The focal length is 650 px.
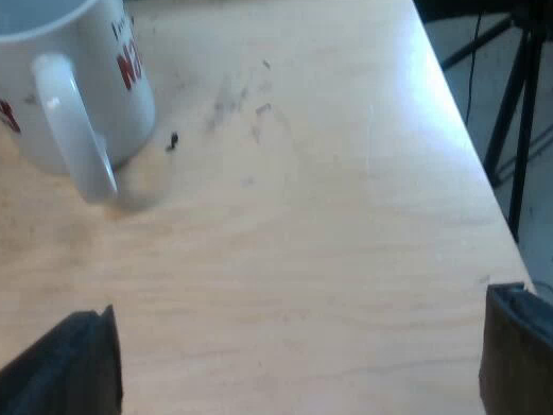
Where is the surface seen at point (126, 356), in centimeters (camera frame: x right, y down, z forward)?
(-6.8, 6.8, 29.8)

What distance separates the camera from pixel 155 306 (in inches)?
12.28

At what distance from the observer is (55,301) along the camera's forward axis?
0.318 m

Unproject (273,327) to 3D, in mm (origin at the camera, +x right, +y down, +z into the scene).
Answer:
(-1, 56, 301)

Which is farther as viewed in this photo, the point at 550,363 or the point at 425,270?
the point at 425,270

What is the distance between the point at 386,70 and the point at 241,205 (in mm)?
130

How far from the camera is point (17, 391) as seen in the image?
7.9cm

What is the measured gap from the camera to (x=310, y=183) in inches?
13.72

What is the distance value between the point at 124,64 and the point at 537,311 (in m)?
0.274

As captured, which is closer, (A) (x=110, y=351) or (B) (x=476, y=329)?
(A) (x=110, y=351)

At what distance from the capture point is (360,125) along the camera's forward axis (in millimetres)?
370

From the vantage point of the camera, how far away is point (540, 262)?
1180 mm

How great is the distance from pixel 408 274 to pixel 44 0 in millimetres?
241

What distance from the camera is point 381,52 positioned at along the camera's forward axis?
0.404m

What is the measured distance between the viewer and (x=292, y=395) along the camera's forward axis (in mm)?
282

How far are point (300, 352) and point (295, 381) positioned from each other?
1.3 centimetres

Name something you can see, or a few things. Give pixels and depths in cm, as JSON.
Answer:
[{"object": "white mug", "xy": [40, 63], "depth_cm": 29.2}]

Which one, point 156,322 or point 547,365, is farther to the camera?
point 156,322
